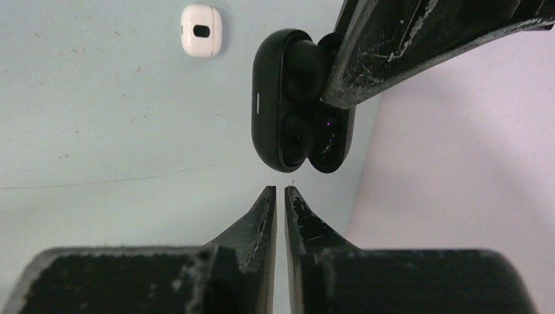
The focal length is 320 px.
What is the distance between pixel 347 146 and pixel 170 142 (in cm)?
26.6

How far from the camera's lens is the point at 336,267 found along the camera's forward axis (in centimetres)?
3.3

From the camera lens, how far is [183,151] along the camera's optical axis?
0.382 m

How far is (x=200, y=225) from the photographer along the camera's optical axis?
42.9 centimetres

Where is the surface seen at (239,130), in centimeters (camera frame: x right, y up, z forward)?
(-5.2, 3.6, 42.6)

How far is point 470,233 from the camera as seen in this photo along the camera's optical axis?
1.675ft

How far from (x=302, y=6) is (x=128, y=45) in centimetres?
24.1

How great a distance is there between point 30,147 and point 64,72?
0.074 meters

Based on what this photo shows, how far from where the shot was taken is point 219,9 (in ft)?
1.181

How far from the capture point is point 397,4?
0.121 m

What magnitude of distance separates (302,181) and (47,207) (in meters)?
0.354

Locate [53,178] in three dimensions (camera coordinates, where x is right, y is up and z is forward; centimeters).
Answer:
(-21.4, -2.0, 30.2)

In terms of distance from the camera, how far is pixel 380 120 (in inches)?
24.78

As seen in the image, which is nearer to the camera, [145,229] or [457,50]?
[457,50]

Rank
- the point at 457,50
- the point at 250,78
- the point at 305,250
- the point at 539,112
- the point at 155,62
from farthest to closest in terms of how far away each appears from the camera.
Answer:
the point at 539,112 > the point at 250,78 > the point at 155,62 > the point at 457,50 > the point at 305,250

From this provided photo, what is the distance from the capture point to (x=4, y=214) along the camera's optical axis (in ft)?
0.936

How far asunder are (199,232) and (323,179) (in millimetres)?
247

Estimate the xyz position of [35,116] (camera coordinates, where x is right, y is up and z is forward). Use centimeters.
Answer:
(-21.5, 3.6, 28.0)

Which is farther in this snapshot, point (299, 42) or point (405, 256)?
point (299, 42)

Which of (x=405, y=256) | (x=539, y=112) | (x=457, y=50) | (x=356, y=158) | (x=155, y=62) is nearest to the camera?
(x=405, y=256)

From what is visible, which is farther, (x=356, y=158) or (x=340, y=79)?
(x=356, y=158)

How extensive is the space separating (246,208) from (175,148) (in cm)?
15.1

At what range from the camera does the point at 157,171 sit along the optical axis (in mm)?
367
